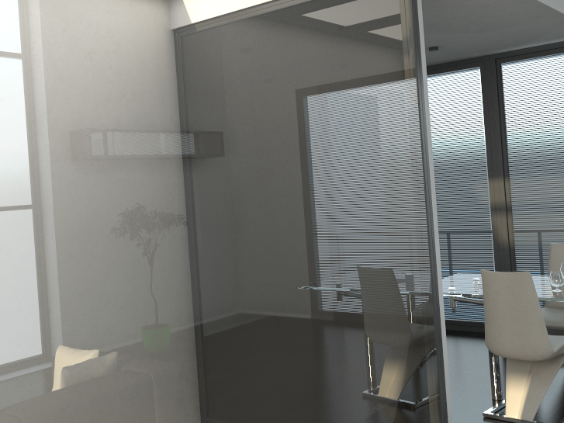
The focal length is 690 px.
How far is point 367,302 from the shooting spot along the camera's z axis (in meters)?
3.03

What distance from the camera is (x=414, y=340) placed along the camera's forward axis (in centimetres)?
337

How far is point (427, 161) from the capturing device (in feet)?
11.7

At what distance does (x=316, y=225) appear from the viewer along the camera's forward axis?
2.74 m

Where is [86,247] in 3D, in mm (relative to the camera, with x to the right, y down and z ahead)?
(-533, 100, 1855)

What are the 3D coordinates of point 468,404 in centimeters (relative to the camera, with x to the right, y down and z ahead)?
(127, 132, 484)

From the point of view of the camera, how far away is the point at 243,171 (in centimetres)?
239

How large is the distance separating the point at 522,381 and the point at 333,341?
2267mm

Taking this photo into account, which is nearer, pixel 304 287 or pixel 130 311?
pixel 130 311

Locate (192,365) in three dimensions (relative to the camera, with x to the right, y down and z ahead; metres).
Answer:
(-0.28, 0.48, 2.17)

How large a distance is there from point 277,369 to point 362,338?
23.6 inches

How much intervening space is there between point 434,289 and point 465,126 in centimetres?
372

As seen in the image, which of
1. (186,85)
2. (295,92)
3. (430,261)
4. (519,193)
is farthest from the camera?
(519,193)

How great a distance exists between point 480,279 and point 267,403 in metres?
3.45

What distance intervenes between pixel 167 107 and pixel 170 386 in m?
0.85

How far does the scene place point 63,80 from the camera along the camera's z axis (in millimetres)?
1808

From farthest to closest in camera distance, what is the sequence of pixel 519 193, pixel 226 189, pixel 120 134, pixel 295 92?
pixel 519 193, pixel 295 92, pixel 226 189, pixel 120 134

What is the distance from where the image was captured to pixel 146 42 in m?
2.05

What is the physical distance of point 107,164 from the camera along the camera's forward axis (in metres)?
1.92

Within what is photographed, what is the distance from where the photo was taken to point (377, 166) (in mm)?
3150

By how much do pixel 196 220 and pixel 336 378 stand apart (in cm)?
101

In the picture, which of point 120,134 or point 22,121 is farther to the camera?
point 120,134

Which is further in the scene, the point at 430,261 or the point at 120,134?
the point at 430,261
